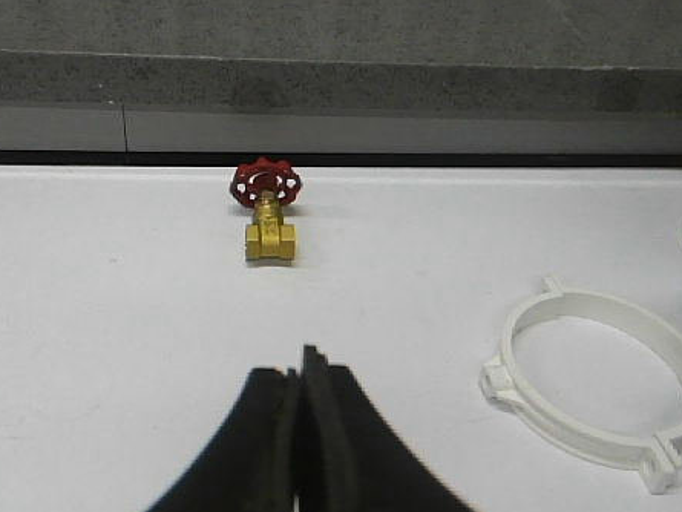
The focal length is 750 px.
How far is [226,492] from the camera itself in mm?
82

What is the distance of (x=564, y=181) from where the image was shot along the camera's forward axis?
0.630 m

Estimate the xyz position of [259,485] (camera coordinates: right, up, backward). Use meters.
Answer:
(-0.009, -0.026, -0.084)

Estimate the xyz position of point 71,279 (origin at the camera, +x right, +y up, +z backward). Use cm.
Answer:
(-17.7, -1.6, -48.6)

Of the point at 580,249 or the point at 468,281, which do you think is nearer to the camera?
the point at 468,281

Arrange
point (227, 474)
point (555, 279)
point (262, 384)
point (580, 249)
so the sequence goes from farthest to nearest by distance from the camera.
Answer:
point (580, 249)
point (555, 279)
point (262, 384)
point (227, 474)

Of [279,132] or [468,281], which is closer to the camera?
[468,281]

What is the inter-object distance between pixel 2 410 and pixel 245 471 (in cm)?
36.3

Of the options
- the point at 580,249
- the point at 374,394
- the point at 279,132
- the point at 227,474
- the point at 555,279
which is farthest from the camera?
the point at 279,132

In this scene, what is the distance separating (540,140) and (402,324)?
9.48 inches

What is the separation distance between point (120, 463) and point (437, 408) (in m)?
0.177

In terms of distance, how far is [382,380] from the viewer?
447 mm

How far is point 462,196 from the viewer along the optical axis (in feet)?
1.968

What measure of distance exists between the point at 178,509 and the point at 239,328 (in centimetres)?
39.3

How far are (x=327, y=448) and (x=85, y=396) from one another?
35.4cm

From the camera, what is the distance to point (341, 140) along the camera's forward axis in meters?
0.613

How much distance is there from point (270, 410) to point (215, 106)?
19.22 inches

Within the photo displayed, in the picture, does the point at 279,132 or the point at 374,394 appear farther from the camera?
the point at 279,132

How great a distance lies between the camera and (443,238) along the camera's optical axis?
0.557 metres

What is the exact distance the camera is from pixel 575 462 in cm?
41.9

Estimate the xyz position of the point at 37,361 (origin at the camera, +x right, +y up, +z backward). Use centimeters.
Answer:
(-17.6, -6.1, -43.1)

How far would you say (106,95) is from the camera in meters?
0.548

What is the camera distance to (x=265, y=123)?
593mm
